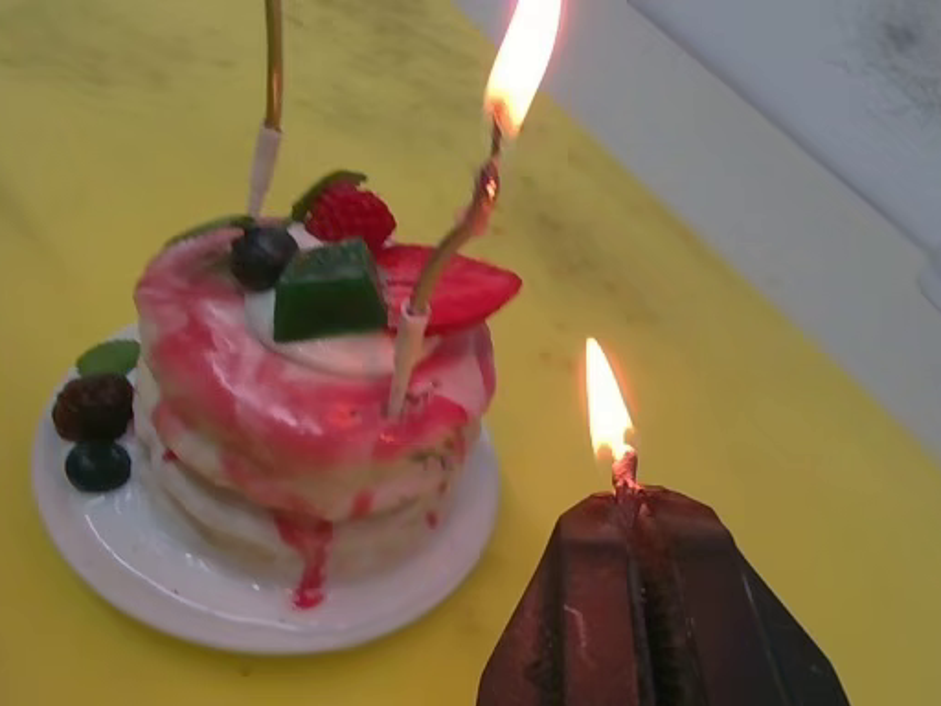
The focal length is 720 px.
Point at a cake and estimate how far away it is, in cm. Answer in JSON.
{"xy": [267, 432], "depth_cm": 14.6}
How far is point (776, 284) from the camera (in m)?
0.443
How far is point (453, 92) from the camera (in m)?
0.411
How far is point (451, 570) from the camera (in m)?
0.198
